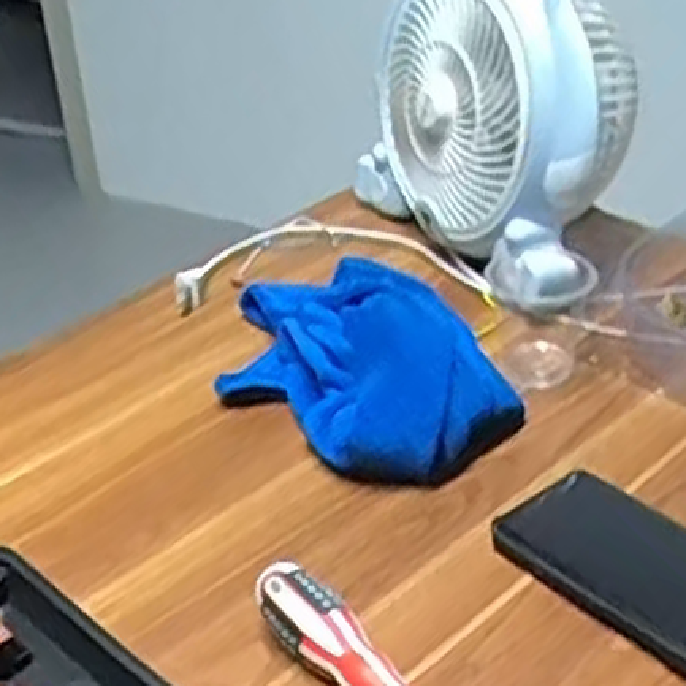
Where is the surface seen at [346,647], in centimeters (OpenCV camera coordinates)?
(0.2, 14.7, 57.3)

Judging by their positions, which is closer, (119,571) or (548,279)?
(119,571)

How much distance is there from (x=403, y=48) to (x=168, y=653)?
0.534 m

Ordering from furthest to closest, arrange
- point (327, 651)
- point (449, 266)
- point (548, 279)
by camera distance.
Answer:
point (449, 266)
point (548, 279)
point (327, 651)

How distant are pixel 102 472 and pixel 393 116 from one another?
0.407 metres

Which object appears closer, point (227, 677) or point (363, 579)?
point (227, 677)

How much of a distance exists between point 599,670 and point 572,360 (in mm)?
284

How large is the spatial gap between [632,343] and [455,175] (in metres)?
0.194

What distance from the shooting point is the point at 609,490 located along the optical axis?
0.679m

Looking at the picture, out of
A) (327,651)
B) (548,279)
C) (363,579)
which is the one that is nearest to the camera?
(327,651)

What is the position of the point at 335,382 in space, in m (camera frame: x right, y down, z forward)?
(-0.005, 0.025, 0.769)

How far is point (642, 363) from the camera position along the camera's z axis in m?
0.820

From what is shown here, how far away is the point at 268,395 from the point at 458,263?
0.230 metres

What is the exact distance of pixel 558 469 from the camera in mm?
719

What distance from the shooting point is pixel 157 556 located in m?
0.681

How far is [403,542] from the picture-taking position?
2.193 feet

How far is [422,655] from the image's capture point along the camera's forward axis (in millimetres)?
608

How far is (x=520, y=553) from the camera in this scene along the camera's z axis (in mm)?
650

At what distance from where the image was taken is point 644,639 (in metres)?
0.596

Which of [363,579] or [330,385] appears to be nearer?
[363,579]

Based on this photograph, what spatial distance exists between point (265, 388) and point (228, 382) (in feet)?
0.083

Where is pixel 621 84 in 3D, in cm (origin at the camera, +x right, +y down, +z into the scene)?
(20.1, -18.6, 88.3)

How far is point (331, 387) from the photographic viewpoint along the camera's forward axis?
769 millimetres
